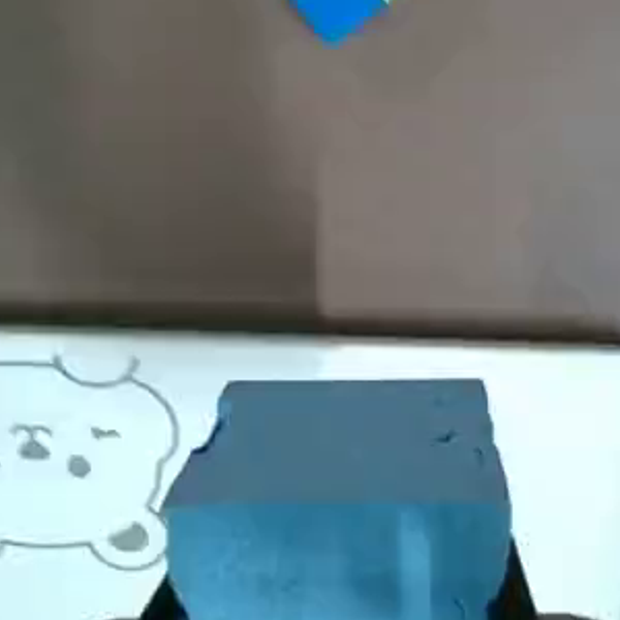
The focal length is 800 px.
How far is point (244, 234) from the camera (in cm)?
25.8
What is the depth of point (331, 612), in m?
0.127
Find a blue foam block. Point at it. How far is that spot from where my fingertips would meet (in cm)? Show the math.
Where the fingertips would meet: at (355, 565), depth ≈ 15.6 cm
Blue foam block: at (339, 523), depth ≈ 12.6 cm
Forward = object depth - fingertip depth = 12.6 - 15.6 = -3.0 cm
Right of the fingertips ≈ -0.1 cm
Down from the fingertips ≈ -1.7 cm
Distance = √(forward² + right² + down²) = √((-3.0)² + (-0.1)² + (-1.7)²) = 3.4 cm
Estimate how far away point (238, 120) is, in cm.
24.6
